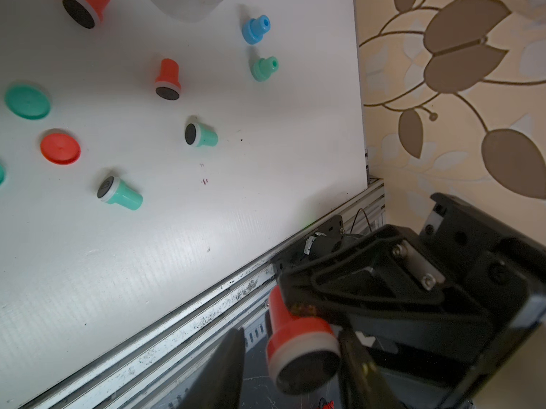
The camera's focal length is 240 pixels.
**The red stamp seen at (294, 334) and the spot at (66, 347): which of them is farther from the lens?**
The spot at (66, 347)

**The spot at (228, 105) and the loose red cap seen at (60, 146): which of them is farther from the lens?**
The spot at (228, 105)

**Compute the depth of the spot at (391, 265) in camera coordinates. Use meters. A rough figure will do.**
Roughly 0.13 m

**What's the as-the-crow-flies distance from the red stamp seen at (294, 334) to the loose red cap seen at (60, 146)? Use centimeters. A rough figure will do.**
Roughly 27 cm

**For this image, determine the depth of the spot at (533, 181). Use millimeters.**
Roughly 413 mm

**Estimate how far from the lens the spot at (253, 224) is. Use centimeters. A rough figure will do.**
Roughly 38 cm

